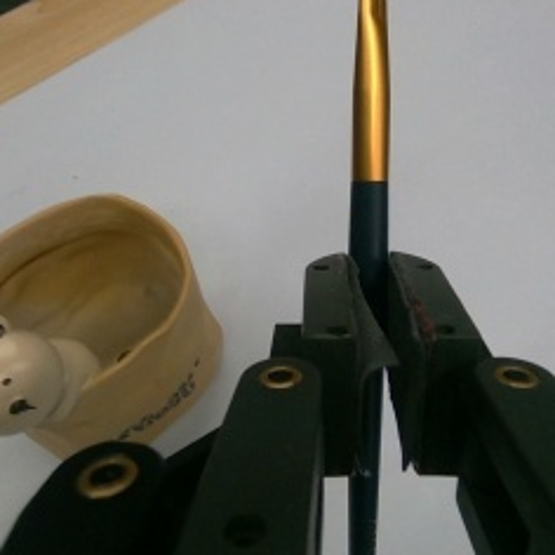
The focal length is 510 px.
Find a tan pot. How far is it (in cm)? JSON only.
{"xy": [88, 278], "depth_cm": 21.4}
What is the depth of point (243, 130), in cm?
29.4
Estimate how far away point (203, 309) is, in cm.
18.6
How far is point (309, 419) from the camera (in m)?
0.062
